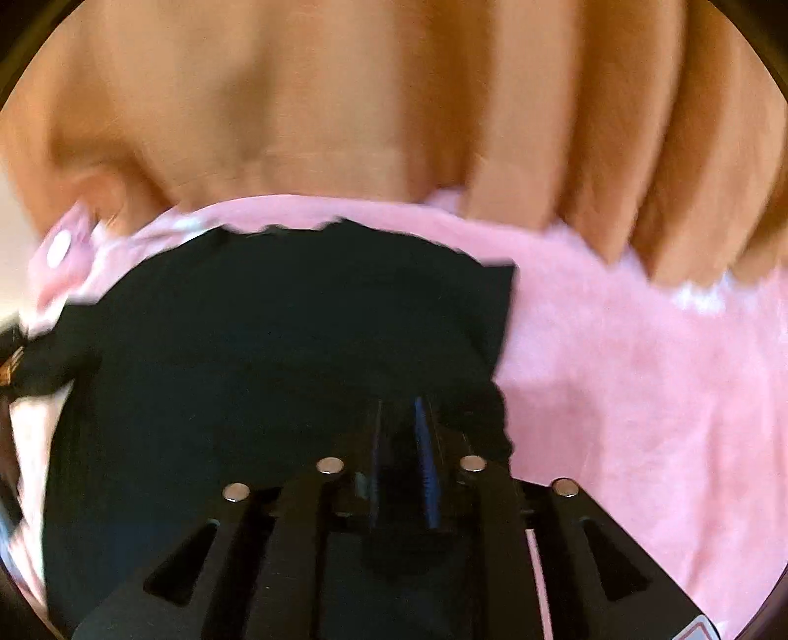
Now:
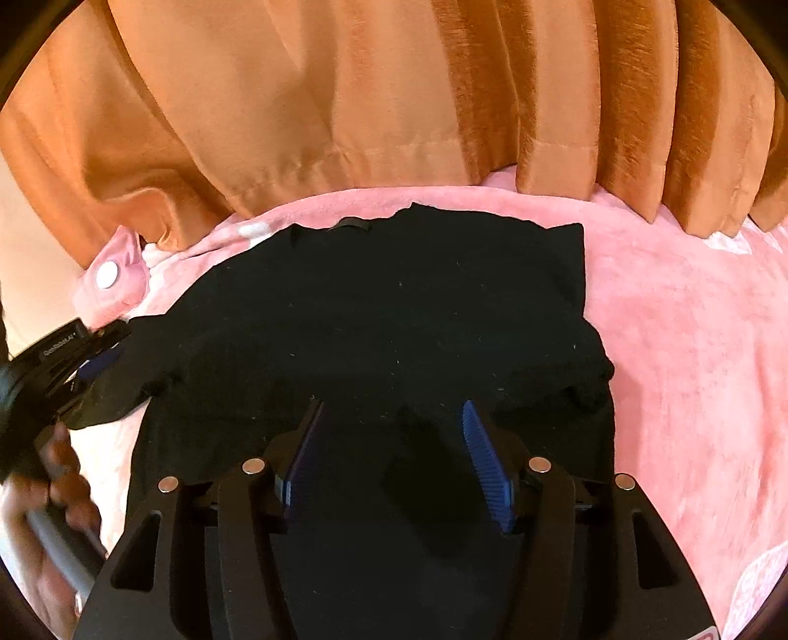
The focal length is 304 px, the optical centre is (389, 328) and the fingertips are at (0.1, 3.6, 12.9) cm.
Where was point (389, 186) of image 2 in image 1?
[325, 195]
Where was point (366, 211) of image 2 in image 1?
[295, 220]
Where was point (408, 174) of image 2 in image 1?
[344, 184]
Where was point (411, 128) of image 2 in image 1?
[352, 135]
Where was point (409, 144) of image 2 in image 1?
[348, 152]
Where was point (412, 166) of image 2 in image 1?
[350, 176]
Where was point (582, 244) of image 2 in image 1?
[511, 289]
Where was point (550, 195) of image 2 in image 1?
[497, 223]
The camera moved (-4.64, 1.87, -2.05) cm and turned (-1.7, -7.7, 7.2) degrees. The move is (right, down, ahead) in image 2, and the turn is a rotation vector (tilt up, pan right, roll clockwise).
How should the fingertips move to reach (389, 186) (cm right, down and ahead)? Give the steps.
In image 1: (325, 195)
Lens distortion: too large to triangulate
Depth by eye ≈ 30.6 cm
Right of the camera ≈ 0.0 cm
Down from the camera ≈ -15.6 cm
From the fingertips = (right, down, depth) - fingertips = (0.0, -15.6, 30.6) - (0.1, 3.6, 12.9) = (-0.1, -19.2, 17.7) cm
Would the fingertips close on that exact spot? no
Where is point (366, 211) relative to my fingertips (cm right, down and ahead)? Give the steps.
In image 1: (295, 220)
Lens distortion: too large to triangulate
Depth by eye ≈ 28.8 cm
Right of the camera ≈ -2.3 cm
Down from the camera ≈ -11.8 cm
From the fingertips = (right, down, depth) - fingertips = (-2.3, -11.8, 28.8) - (0.1, 3.6, 12.9) = (-2.4, -15.4, 15.9) cm
Would the fingertips close on that exact spot? no
